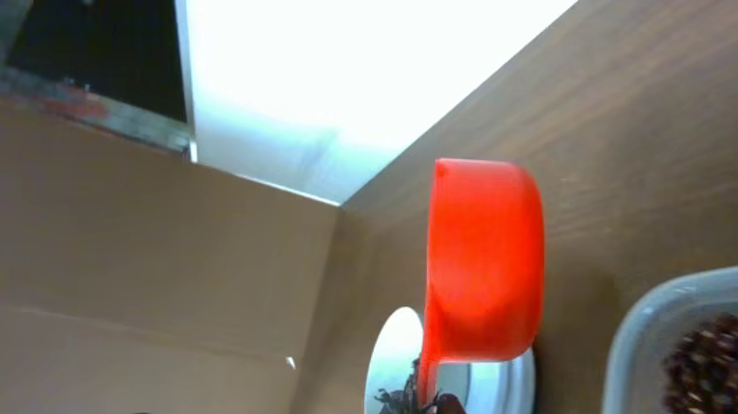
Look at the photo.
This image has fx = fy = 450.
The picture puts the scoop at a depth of 4.2 inches.
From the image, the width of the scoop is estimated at 1.1 inches.
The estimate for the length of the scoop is 2.0 inches.
